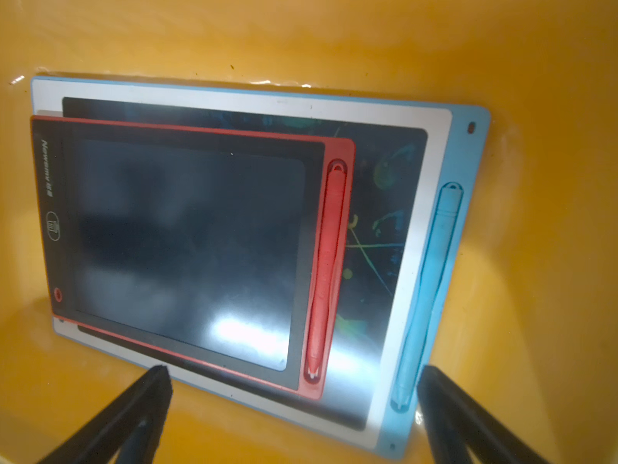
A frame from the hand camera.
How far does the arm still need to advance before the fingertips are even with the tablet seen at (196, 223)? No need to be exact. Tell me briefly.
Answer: I'd say 7 centimetres.
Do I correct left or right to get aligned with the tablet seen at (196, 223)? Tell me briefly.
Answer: left
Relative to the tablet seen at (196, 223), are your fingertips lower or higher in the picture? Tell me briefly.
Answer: The fingertips are lower in the picture.
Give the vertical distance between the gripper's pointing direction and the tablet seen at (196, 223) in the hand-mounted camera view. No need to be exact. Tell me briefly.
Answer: It's 3 centimetres up.
